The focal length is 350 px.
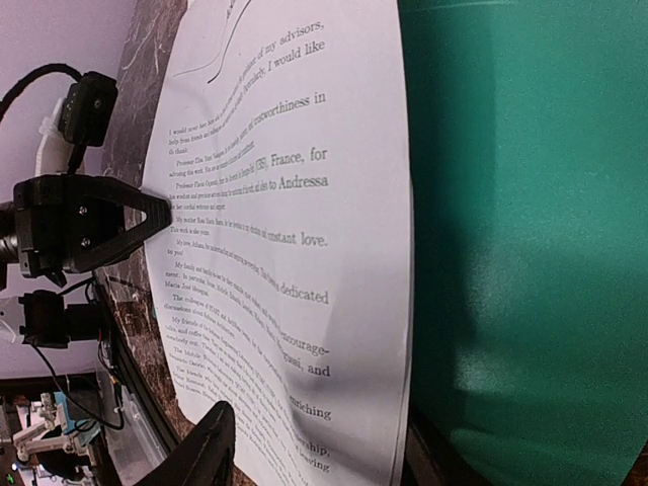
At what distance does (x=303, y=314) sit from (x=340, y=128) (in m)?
0.053

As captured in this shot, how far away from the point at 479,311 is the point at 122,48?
81.1 centimetres

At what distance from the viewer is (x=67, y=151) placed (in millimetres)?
208

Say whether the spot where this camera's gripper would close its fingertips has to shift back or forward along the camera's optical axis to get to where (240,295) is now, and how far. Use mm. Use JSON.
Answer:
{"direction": "forward", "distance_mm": 50}

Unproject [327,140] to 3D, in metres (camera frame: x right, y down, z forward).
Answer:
(0.003, -0.027, 0.089)

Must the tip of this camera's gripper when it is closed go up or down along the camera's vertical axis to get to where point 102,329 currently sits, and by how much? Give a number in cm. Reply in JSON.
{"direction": "down", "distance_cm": 8.7}

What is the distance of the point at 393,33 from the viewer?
7.0cm

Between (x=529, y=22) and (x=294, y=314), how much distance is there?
0.351 feet

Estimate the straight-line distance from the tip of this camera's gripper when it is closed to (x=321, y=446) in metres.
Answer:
0.012

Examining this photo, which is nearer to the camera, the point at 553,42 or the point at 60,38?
the point at 553,42

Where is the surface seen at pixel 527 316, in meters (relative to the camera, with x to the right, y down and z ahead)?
(0.050, 0.017, 0.070)

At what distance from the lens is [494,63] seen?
7.4cm

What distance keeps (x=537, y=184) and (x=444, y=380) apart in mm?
56

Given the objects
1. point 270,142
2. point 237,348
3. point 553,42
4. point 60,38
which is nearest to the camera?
point 553,42

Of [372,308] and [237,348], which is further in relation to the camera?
[237,348]

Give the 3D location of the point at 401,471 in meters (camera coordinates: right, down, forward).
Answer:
(0.023, 0.061, 0.077)

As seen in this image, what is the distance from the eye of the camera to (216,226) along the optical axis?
0.161 m

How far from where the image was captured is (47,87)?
0.508 meters

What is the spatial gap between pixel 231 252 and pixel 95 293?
552mm

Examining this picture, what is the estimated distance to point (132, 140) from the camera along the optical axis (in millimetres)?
372

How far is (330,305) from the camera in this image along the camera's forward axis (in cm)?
9.0

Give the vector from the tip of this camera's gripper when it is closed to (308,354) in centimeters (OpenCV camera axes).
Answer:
(-0.2, -1.9, 0.5)

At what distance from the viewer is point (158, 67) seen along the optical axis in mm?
309

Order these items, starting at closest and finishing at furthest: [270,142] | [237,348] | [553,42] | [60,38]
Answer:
[553,42] < [270,142] < [237,348] < [60,38]

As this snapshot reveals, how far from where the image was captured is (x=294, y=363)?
105mm

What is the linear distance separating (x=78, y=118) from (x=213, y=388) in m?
0.204
